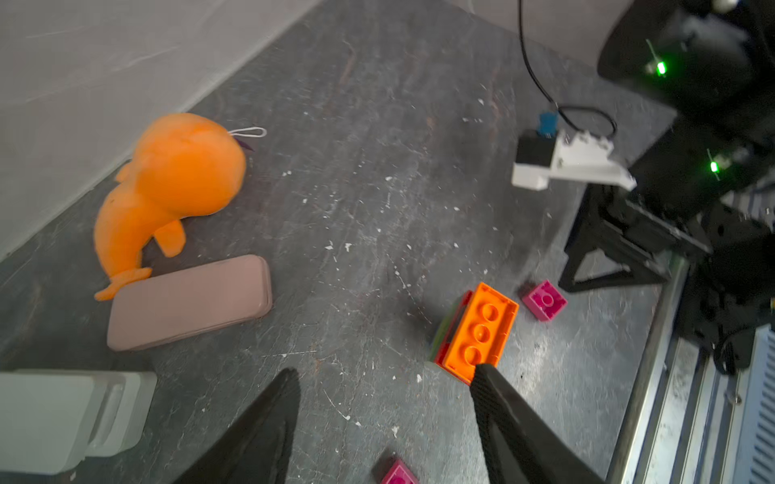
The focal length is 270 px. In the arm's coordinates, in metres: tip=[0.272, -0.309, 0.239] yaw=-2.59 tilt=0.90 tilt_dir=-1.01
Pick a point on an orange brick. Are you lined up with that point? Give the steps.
Orange brick: at (480, 330)
Spot straight below the gripper: (387, 371)
Offset right in the image ≈ 0.067 m
Offset up in the image ≈ 0.027 m
Image right, in the arm's axes = (cos(yaw), sin(yaw)) = (cos(-2.59), sin(-2.59)) = (-0.852, -0.524)
Image up, in the arm's axes = (-sin(yaw), cos(yaw)) = (0.524, -0.852)
Move = offset right × image right + offset up × image up = 0.067 × (-0.852, -0.524) + 0.027 × (0.524, -0.852) = (-0.043, -0.058) m
New position = tip + move = (0.272, -0.309) + (-0.043, -0.058) = (0.229, -0.367) m
Length of the move = √((-0.043)² + (-0.058)²) = 0.072 m
Lined up (within 0.02 m)? 0.072 ≥ 0.02, so no
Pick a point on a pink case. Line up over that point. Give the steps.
Pink case: at (189, 302)
Spot straight below the gripper: (387, 371)
Offset right in the image ≈ -0.216 m
Offset up in the image ≈ 0.063 m
Image right, in the arm's axes = (cos(yaw), sin(yaw)) = (cos(-2.59), sin(-2.59)) = (-0.852, -0.524)
Image up, in the arm's axes = (-sin(yaw), cos(yaw)) = (0.524, -0.852)
Move = offset right × image right + offset up × image up = -0.216 × (-0.852, -0.524) + 0.063 × (0.524, -0.852) = (0.217, 0.060) m
New position = tip + move = (0.272, -0.309) + (0.217, 0.060) = (0.489, -0.249) m
Length of the move = √(0.217² + 0.060²) = 0.225 m
Already lined up (within 0.02 m)? 0.225 ≥ 0.02, so no
